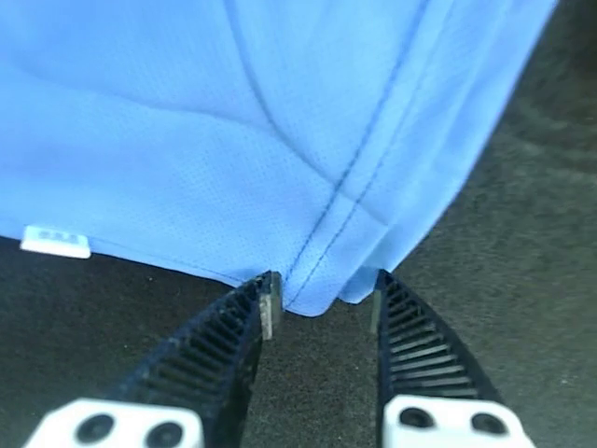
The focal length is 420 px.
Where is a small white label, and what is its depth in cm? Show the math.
Pixel: (56, 241)
Edge pixels: (22, 237), (89, 248)
Size in the image = √((89 - 22)² + (248 - 237)²) = 68 px
Actual size ≈ 2.0 cm
Distance from the camera = focal length · actual size / size in the image = 420 · 2.0 / 68 = 12.4 cm
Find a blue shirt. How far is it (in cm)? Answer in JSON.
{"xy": [281, 140], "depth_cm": 12.5}
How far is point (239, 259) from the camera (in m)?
0.14
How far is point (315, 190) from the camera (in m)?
0.13
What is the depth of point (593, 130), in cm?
12.5
